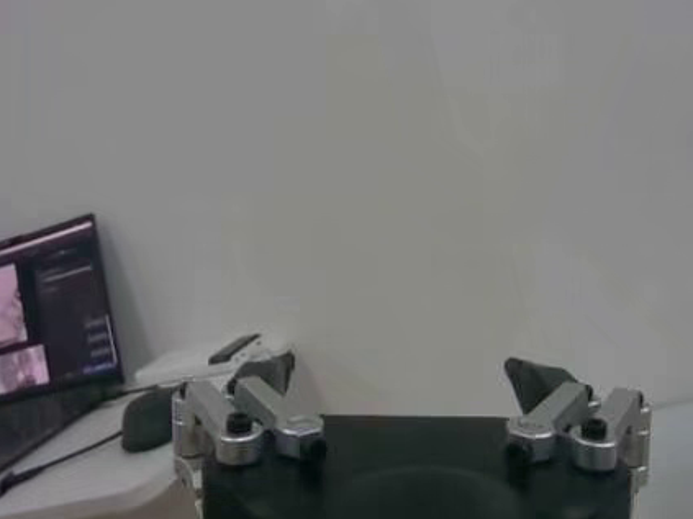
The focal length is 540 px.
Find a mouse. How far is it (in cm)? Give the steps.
Pixel: (146, 411)
Endpoints: (145, 449), (150, 392)
Apparent size = sqrt((150 - 145)**2 + (449 - 392)**2) = 57 px
Physical size ~ 5.8 cm
Distance = focal length * physical size / apparent size = 540 * 5.8 / 57 = 54.9 cm
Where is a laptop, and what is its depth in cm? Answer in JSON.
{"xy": [15, 336], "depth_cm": 81.9}
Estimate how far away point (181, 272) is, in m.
0.791
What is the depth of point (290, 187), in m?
0.746
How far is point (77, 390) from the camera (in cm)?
77.7
